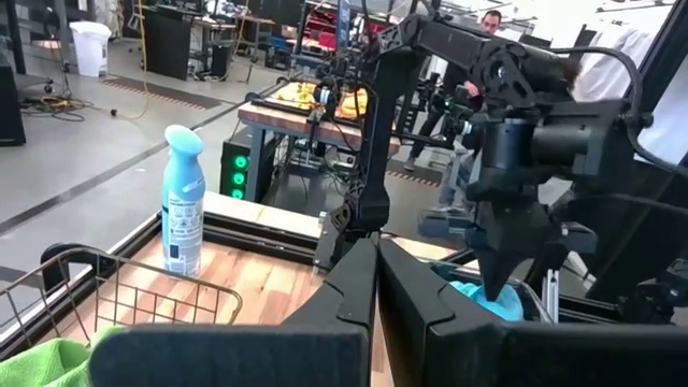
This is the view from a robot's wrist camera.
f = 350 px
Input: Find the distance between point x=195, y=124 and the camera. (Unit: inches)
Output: Somewhere near 151.6 in.
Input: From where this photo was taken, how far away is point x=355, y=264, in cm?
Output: It's 8.4 cm away.
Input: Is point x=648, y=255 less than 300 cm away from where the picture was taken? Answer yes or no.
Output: Yes
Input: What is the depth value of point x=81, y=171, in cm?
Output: Approximately 249.5 cm.
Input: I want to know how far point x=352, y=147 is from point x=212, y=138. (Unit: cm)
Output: They're about 240.2 cm apart.
